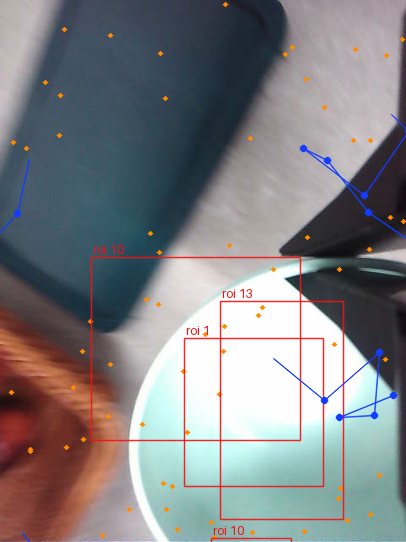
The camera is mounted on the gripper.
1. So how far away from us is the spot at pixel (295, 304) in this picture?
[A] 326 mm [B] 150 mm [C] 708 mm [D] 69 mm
[B] 150 mm
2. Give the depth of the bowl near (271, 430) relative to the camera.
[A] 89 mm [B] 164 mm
[B] 164 mm
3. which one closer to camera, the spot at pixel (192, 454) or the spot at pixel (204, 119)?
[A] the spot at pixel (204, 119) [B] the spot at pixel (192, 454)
[B] the spot at pixel (192, 454)
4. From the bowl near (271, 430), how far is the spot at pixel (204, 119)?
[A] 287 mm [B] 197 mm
[B] 197 mm
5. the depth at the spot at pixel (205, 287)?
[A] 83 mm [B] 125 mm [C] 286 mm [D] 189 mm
[C] 286 mm
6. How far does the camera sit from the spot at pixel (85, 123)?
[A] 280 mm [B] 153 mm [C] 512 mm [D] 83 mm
[A] 280 mm
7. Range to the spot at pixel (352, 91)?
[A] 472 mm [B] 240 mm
[B] 240 mm
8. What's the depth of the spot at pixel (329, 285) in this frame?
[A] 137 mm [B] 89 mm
[B] 89 mm
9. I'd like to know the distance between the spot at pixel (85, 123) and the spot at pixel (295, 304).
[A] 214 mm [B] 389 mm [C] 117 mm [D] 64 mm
[A] 214 mm
